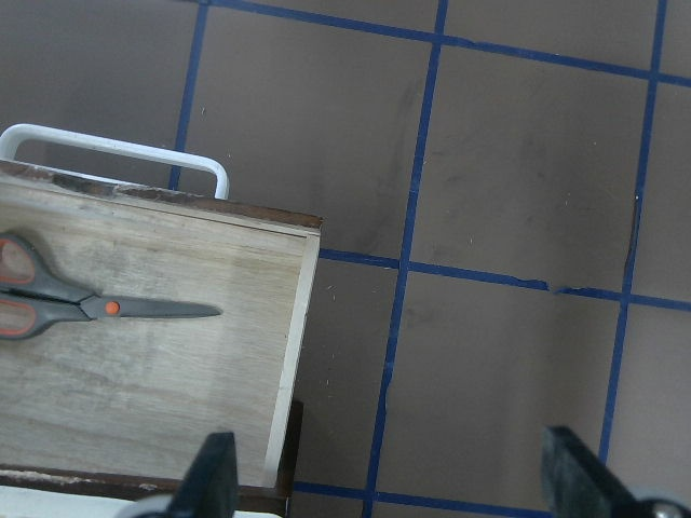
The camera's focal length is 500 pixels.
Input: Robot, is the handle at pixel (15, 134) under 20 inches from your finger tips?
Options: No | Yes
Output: Yes
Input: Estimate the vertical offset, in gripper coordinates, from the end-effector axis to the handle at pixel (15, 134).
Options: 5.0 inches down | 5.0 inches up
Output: 5.0 inches up
